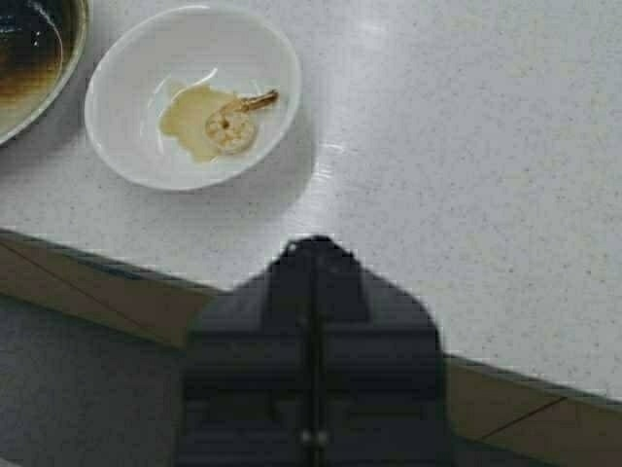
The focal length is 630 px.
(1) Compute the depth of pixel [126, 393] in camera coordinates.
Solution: 1287 mm
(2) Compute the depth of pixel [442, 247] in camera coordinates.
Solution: 396 mm
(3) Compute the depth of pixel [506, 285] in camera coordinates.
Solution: 384 mm
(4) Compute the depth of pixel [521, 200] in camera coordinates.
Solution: 402 mm
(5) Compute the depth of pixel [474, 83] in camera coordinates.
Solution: 436 mm
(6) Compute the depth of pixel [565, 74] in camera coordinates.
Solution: 434 mm
